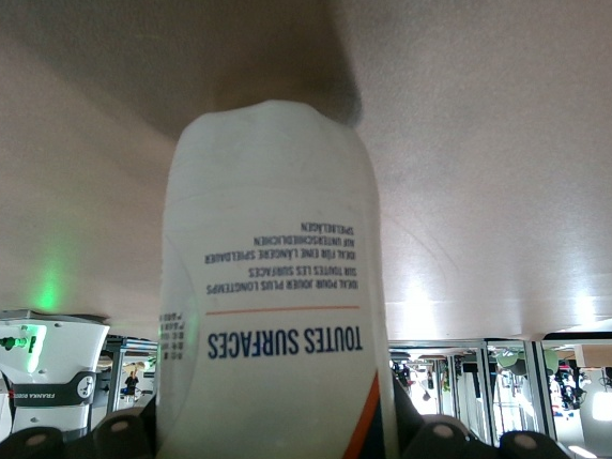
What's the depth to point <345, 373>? From the viewpoint of this photo, point <345, 373> is 4.1 inches away.
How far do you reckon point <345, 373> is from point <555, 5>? The distance separating point <345, 373> and point <555, 5> is roughly 4.1 inches.
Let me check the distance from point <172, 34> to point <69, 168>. The 3D distance between point <172, 34> and point <69, 168> comes to 4.1 inches.
